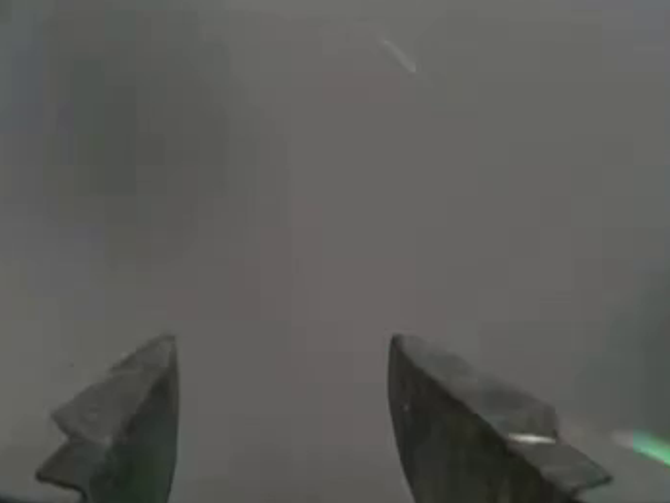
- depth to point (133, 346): 222 mm
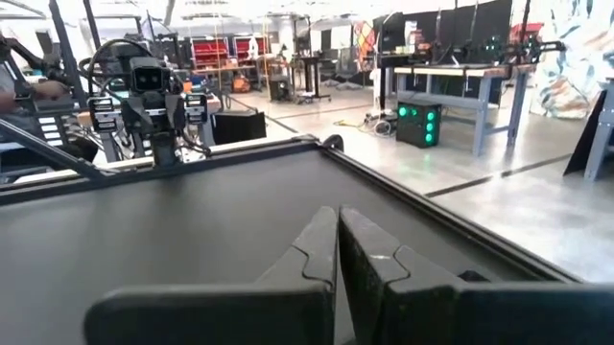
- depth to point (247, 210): 516 mm
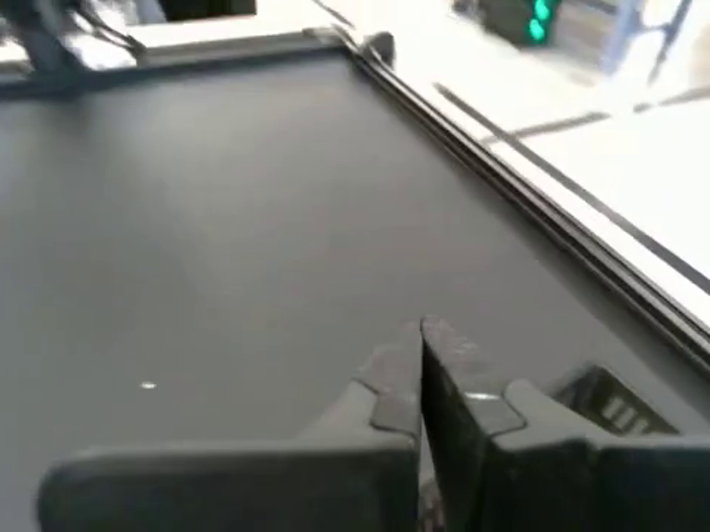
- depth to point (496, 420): 65 mm
